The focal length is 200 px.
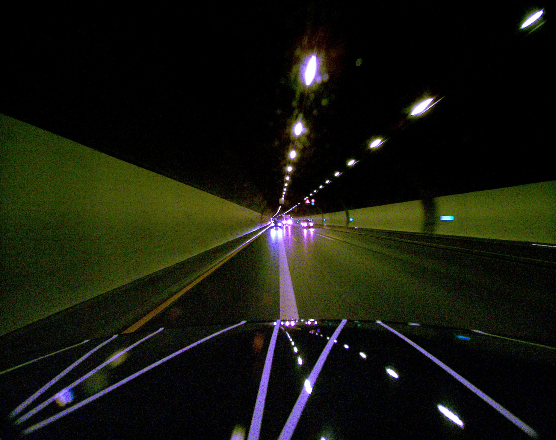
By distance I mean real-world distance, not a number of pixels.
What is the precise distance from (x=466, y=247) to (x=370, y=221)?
20.6 meters

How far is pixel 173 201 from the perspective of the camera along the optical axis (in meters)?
7.22

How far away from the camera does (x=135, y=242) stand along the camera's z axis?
5.28 metres

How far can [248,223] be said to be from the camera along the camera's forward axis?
79.6 ft

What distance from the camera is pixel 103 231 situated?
4376mm

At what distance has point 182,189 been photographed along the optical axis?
7.66m

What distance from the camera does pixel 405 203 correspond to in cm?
1952

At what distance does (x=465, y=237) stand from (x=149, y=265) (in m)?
18.1

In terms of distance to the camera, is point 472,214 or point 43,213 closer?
point 43,213

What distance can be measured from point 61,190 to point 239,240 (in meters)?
12.4

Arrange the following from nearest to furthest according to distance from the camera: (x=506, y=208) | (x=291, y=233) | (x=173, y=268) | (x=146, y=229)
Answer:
(x=146, y=229)
(x=173, y=268)
(x=506, y=208)
(x=291, y=233)

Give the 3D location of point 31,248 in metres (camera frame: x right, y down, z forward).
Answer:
(-3.93, 0.42, 3.10)

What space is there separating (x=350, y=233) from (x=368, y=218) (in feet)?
32.8

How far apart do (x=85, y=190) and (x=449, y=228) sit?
20.0 m

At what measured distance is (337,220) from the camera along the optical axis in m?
43.2

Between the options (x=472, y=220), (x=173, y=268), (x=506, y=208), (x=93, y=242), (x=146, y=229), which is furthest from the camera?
(x=472, y=220)

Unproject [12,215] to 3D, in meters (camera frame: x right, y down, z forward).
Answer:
(-3.95, -0.10, 2.89)

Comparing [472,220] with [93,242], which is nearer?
[93,242]

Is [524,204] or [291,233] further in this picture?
[291,233]

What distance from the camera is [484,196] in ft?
39.6

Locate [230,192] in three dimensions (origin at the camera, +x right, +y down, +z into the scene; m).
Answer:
(-3.51, -2.15, 14.18)

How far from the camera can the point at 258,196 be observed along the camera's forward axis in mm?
25992

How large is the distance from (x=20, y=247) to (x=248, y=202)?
63.2 feet
